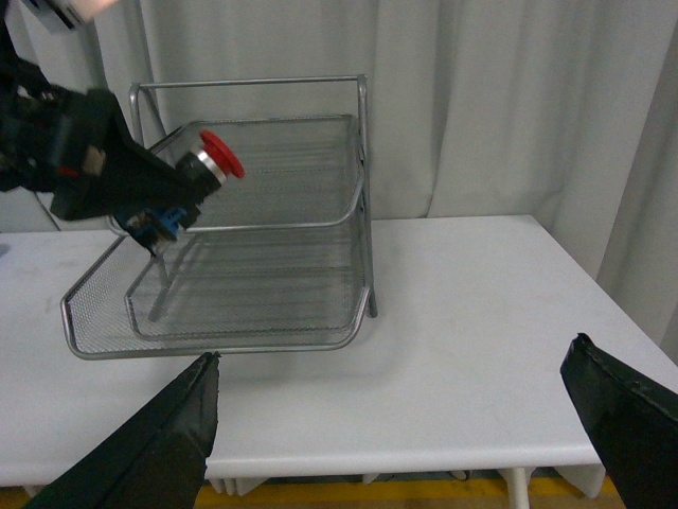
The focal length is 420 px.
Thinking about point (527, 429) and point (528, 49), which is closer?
point (527, 429)

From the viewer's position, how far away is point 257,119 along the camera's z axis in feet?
2.060

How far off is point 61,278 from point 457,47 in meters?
0.670

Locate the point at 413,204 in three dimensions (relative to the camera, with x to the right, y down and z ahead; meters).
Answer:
(0.130, -0.097, 0.740)

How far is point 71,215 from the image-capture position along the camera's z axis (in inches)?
8.62

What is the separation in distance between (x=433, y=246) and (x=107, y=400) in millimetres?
488

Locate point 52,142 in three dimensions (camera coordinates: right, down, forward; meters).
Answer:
(-0.138, -0.056, 0.201)

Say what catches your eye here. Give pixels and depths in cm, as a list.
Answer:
- button (216, 157): 28.2 cm

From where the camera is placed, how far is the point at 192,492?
8.3 centimetres

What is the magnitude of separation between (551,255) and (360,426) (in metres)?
0.428

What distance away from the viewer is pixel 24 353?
1.621 ft

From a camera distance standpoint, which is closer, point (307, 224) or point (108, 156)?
point (108, 156)

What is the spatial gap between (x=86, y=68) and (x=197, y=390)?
67.4 centimetres

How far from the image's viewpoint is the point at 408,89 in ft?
2.051

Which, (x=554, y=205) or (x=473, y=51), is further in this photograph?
(x=554, y=205)

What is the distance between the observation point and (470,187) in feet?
2.366

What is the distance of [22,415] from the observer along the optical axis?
41.9 cm

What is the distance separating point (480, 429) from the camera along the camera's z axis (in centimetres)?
38.6
